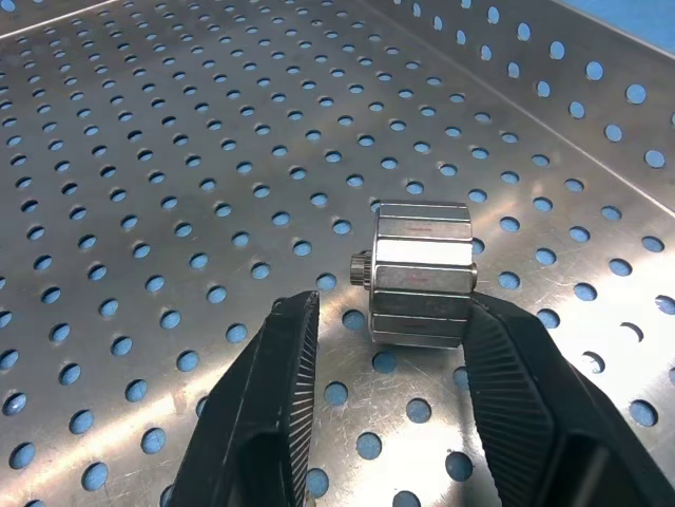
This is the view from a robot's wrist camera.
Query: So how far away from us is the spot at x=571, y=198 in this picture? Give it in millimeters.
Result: approx. 152 millimeters
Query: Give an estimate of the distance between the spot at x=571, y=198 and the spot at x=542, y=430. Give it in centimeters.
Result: approx. 11.8 centimeters
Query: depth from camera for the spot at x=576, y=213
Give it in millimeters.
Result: approx. 148 millimeters
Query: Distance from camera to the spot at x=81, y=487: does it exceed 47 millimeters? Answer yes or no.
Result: yes
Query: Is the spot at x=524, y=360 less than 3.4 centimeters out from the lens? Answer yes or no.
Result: no
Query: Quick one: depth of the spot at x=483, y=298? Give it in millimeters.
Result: approx. 95 millimeters
